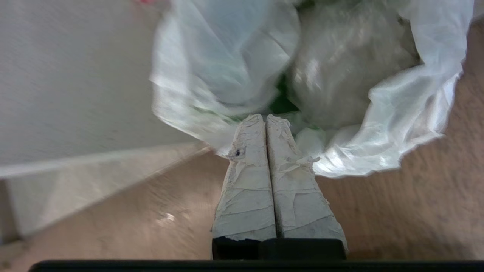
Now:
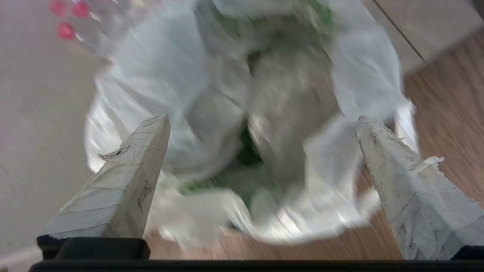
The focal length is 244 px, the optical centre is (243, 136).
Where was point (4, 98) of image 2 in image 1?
[36, 16]
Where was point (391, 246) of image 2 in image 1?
[385, 201]
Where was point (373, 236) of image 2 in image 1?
[369, 192]
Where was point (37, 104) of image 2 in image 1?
[65, 29]
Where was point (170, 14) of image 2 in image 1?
out of view
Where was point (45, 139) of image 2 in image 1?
[73, 64]
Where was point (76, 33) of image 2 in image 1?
out of view
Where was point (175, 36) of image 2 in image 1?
out of view
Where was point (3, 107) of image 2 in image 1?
[35, 25]
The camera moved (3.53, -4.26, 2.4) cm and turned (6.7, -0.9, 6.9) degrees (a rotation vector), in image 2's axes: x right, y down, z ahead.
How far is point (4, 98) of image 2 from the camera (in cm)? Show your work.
Same point in image 1: (36, 16)
Lens distortion: small
Corrected for the turn = (36, 16) rotated by (-6.7, 0.9, -6.9) degrees = (41, 74)
Parallax in x = 41 - 4 = 37 px
Pixels from centre = 41 - 243 = -202 px
Depth = (focal length * move right - pixels from centre * move ahead) / parallax = (244 * 3.53 - (-202) * 2.4) / 37 = (861.32 - (-484.8)) / 37 = 1346.12 / 37 = 36.4 cm
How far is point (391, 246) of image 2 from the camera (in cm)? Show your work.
Same point in image 1: (385, 201)
Lens distortion: small
Corrected for the turn = (385, 201) rotated by (-6.7, 0.9, -6.9) degrees = (404, 214)
Parallax in y = 214 - 246 = -32 px
Pixels from centre = 214 - 136 = 78 px
Depth = (focal length * move down - pixels from centre * move ahead) / parallax = (244 * (-4.26) - 78 * 2.4) / (-32) = (-1039.44 - 187.2) / (-32) = -1226.64 / (-32) = 38.3 cm
